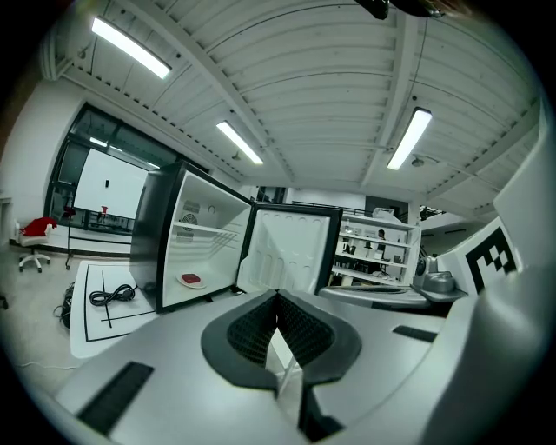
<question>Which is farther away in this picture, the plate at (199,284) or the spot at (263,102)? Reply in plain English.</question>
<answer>The spot at (263,102), by depth.</answer>
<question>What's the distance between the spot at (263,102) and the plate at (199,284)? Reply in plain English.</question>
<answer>I'd say 2.24 m.</answer>
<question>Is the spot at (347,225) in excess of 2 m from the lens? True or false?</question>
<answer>True</answer>
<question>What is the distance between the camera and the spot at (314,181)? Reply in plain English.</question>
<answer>Around 3.48 m.</answer>
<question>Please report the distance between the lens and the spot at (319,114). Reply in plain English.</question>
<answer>About 1.51 m from the camera.</answer>
